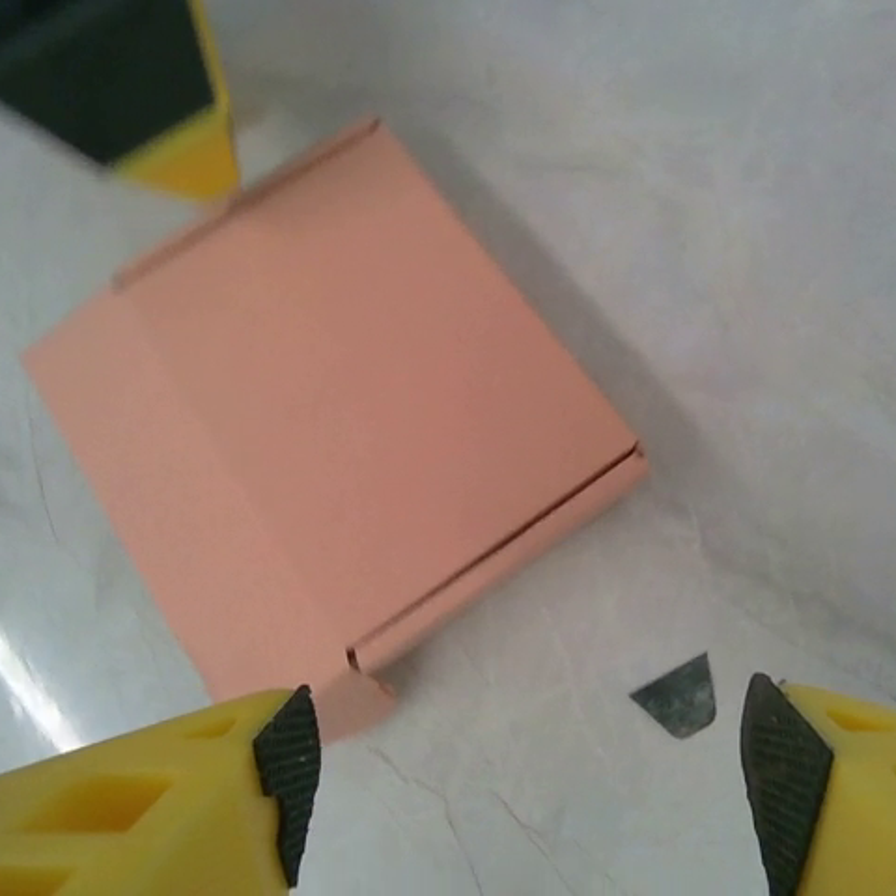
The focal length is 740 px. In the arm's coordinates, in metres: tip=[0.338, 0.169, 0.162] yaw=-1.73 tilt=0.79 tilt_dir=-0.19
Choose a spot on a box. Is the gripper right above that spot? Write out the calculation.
Box: pixel (342, 430)
Spot straight below the gripper: (521, 712)
Offset right in the image ~ -0.052 m
Offset up in the image ~ 0.080 m
Image right, in the arm's axes = (cos(yaw), sin(yaw)) = (cos(-1.73), sin(-1.73)) = (-0.159, -0.987)
Image up, in the arm's axes = (-sin(yaw), cos(yaw)) = (0.987, -0.159)
Move = offset right * image right + offset up * image up = -0.052 * (-0.159, -0.987) + 0.080 * (0.987, -0.159) = (0.087, 0.039) m
New position = tip + move = (0.338, 0.169) + (0.087, 0.039) = (0.425, 0.208) m
Length of the move = sqrt(0.087**2 + 0.039**2) = 0.095 m
Lined up (within 0.02 m)? 0.095 >= 0.02, so no
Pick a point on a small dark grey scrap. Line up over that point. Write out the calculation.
Small dark grey scrap: pixel (678, 695)
Spot straight below the gripper: (521, 712)
Offset right in the image ~ 0.051 m
Offset up in the image ~ 0.004 m
Image right, in the arm's axes = (cos(yaw), sin(yaw)) = (cos(-1.73), sin(-1.73)) = (-0.159, -0.987)
Image up, in the arm's axes = (-sin(yaw), cos(yaw)) = (0.987, -0.159)
Move = offset right * image right + offset up * image up = 0.051 * (-0.159, -0.987) + 0.004 * (0.987, -0.159) = (-0.004, -0.051) m
New position = tip + move = (0.338, 0.169) + (-0.004, -0.051) = (0.334, 0.118) m
Length of the move = sqrt((-0.004)**2 + (-0.051)**2) = 0.051 m
Already lined up (within 0.02 m)? 0.051 >= 0.02, so no
